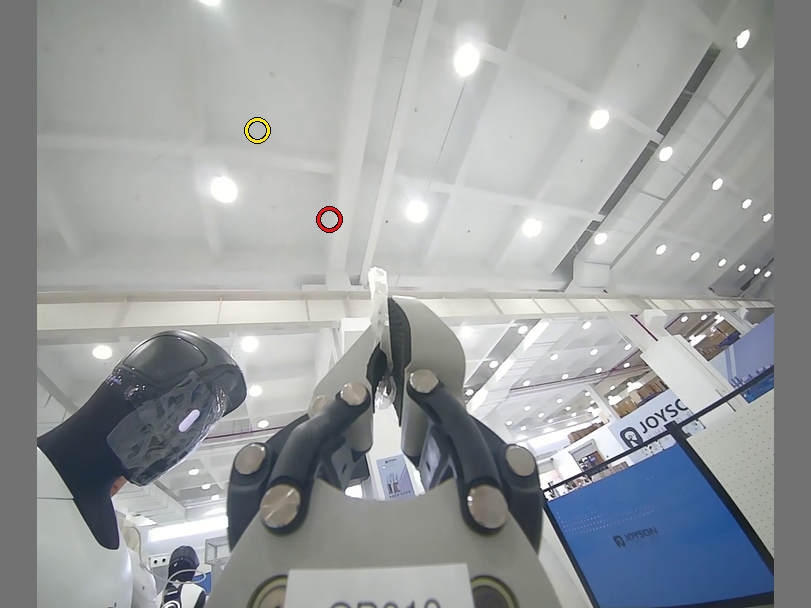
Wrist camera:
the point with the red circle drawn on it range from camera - 4.29m
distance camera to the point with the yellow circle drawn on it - 3.47m
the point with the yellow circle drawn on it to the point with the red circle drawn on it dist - 1.46m
